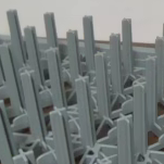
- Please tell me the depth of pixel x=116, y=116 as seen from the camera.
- 404 mm
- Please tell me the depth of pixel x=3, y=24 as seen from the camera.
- 684 mm
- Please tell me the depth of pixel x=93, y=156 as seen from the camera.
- 343 mm
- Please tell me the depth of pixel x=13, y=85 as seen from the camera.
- 433 mm
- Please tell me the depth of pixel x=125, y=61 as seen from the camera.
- 475 mm
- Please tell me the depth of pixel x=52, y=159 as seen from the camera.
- 345 mm
